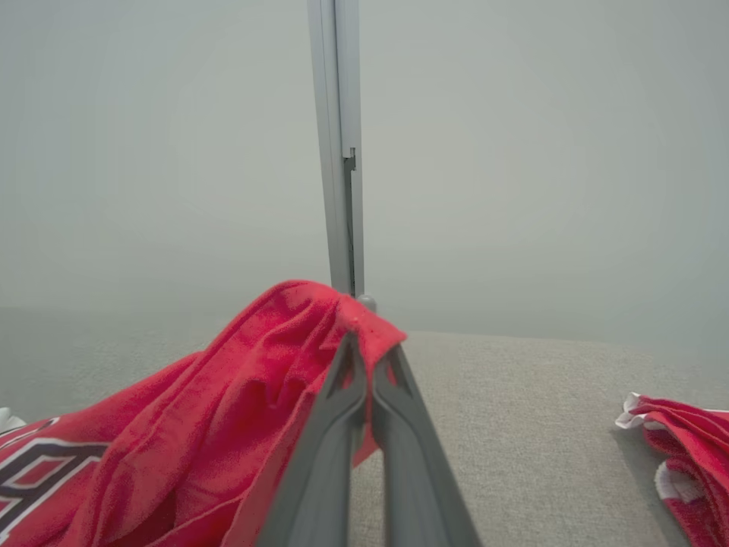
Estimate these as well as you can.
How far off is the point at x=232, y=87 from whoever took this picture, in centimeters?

60.5 cm or so.

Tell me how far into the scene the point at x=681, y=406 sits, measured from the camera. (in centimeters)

The camera is 21.7 cm from the point at x=681, y=406.

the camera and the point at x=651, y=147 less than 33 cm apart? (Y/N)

N.

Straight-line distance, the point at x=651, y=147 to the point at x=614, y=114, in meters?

~0.073 m

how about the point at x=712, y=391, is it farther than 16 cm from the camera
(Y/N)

Y.

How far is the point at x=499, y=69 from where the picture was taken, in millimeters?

The depth is 533 mm.

